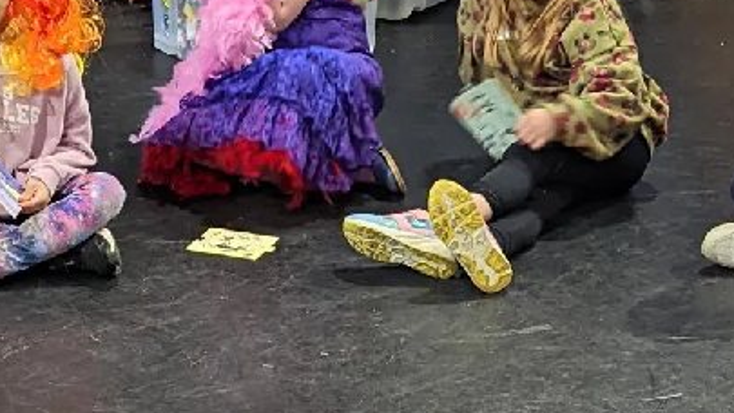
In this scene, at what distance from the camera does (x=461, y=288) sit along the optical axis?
3.74 meters

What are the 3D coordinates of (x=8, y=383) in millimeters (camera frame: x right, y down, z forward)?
(-647, 318, 3283)

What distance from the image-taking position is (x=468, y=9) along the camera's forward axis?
163 inches

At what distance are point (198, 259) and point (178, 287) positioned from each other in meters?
0.15

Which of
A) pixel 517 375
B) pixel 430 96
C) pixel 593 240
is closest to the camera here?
pixel 517 375

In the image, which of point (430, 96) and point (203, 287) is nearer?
point (203, 287)

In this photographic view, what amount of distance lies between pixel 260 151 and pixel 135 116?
742 mm

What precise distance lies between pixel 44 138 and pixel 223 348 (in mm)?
698

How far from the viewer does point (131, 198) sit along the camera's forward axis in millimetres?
4202

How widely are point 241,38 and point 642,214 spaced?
0.97 m

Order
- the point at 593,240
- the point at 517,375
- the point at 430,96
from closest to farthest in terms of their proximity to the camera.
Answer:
the point at 517,375, the point at 593,240, the point at 430,96

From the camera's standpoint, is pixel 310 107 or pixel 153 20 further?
pixel 153 20

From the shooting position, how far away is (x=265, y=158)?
4.09 metres

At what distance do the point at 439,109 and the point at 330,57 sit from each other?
76cm

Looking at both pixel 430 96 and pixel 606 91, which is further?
pixel 430 96

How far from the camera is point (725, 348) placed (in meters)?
3.49

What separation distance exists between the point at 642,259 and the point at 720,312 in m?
0.29

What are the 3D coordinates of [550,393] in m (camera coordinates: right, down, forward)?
(0.33, 0.33, 3.29)

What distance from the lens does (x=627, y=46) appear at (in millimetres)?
4045

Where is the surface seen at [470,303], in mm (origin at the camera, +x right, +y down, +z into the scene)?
(205, 193, 3673)

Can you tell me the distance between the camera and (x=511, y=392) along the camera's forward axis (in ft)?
10.8

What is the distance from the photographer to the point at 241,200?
4207 millimetres

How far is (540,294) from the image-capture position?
3.72m
